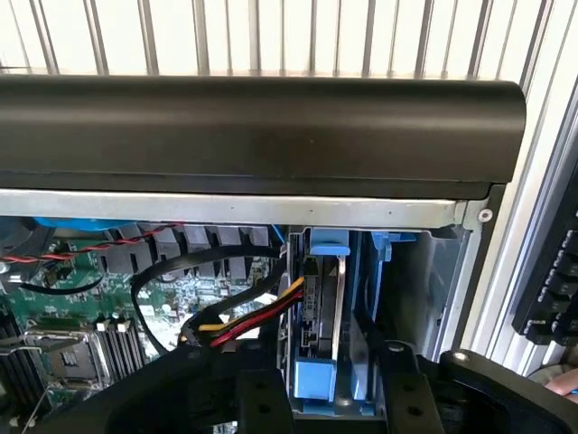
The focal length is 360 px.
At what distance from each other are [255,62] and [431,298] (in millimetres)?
205

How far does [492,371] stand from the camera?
9.3 cm

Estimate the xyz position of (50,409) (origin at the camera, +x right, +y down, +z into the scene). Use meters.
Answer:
(-0.279, 0.220, 0.410)

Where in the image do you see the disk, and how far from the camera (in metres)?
(318, 308), 0.168 metres

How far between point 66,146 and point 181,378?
0.286 ft

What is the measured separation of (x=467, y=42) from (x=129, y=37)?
0.810ft

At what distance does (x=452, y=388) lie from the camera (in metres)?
0.097

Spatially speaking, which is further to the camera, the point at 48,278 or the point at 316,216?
the point at 48,278

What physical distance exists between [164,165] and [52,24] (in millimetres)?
230

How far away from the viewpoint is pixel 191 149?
0.118 meters

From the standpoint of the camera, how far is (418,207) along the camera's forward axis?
12.4 cm

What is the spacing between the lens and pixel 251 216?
0.128m

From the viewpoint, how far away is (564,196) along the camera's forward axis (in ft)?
0.951

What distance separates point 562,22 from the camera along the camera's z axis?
0.797 feet

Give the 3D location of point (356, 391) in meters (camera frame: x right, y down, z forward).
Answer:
(0.036, 0.091, 0.189)

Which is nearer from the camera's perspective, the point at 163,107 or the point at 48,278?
the point at 163,107

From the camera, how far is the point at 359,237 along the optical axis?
0.189 metres

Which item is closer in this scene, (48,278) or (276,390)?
(276,390)
